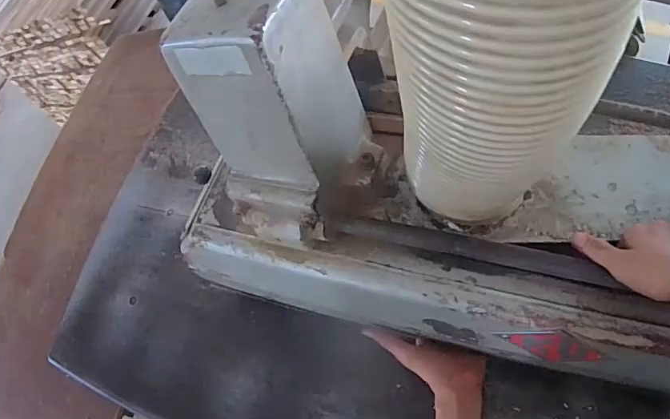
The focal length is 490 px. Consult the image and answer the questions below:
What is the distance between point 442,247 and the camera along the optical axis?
0.471 metres

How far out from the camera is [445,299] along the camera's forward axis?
47.1cm

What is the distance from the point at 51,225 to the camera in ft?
3.605

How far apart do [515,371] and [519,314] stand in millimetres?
197

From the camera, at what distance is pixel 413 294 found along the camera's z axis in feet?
1.593

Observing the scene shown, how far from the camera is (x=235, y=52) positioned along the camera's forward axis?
0.353 m

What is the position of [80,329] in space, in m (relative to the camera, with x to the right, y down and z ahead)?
(-0.476, 0.214, 0.810)

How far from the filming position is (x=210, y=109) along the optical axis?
1.386 ft

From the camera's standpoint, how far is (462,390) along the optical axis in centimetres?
51.2

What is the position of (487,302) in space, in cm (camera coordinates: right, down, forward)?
(14.7, 8.9, 45.5)

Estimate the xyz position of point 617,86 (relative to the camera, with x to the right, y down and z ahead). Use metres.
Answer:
(0.485, -0.222, 0.735)

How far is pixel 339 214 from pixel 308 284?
8.9 centimetres

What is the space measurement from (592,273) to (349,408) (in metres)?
0.367

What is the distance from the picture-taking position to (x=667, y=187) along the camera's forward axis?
1.440 ft

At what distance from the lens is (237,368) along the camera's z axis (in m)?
0.693
